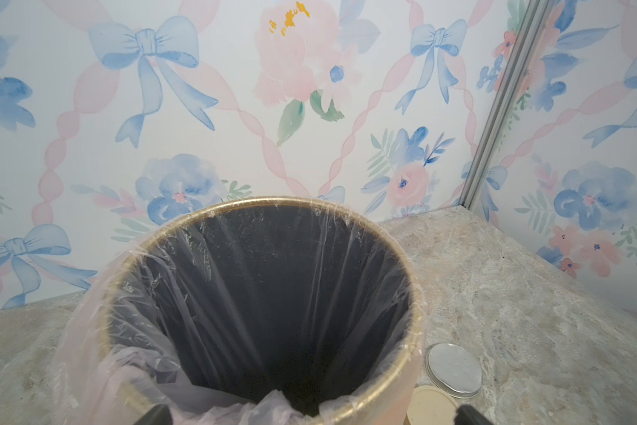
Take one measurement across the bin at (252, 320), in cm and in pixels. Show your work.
Actual size ≈ 23.0 cm
Edge pixels: (59, 347), (421, 353)
Size in pixels = sqrt((421 - 59)^2 + (353 - 347)^2) = 362 px
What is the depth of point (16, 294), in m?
0.522
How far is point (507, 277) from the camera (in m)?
0.622
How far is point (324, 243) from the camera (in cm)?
29.7
